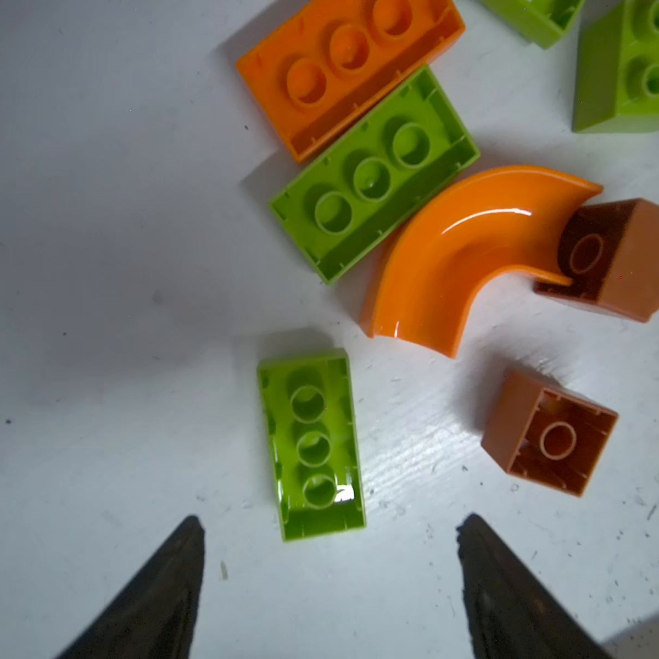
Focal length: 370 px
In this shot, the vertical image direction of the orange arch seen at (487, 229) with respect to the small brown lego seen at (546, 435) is up.
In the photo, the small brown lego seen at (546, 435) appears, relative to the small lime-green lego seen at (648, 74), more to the left.
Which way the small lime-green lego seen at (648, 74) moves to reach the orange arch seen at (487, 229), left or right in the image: left.
